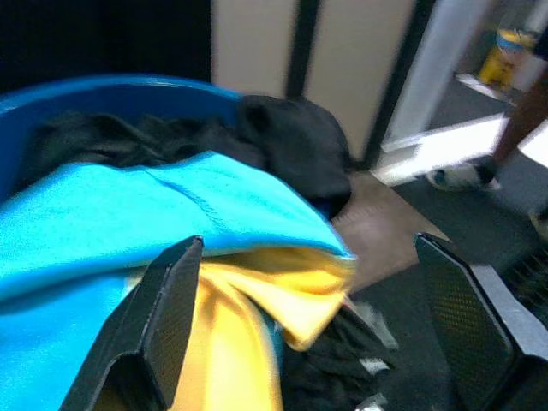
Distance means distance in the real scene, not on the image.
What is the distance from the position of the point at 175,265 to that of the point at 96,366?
29 mm

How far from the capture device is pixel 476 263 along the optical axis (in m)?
0.088

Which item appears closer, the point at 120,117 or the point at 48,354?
the point at 48,354

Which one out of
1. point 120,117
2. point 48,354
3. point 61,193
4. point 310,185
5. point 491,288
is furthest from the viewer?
point 120,117

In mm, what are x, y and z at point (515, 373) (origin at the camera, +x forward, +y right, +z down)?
(68, 48, 34)

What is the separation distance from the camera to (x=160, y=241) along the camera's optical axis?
13.4 centimetres

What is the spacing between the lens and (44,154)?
31.1cm

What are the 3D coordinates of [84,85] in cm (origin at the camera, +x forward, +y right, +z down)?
(35.3, -19.1, -11.9)

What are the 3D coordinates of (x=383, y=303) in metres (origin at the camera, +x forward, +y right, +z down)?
(0.845, 0.270, 0.245)

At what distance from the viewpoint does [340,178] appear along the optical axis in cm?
27.8

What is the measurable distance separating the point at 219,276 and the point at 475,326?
105mm

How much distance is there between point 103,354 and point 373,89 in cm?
104.4

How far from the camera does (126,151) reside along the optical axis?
1.136 feet

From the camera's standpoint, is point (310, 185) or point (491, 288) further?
point (310, 185)

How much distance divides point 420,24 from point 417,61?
0.331 ft

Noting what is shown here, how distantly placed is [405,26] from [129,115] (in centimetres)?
81.4

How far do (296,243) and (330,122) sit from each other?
0.605 feet

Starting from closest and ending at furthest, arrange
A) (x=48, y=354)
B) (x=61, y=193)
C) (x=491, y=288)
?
(x=491, y=288), (x=48, y=354), (x=61, y=193)

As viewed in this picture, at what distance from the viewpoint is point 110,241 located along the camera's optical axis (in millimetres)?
129

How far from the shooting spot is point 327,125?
1.026 feet

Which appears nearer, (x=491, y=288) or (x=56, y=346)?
(x=491, y=288)

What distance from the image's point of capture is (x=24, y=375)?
10.9cm

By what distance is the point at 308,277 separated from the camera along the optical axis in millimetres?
179
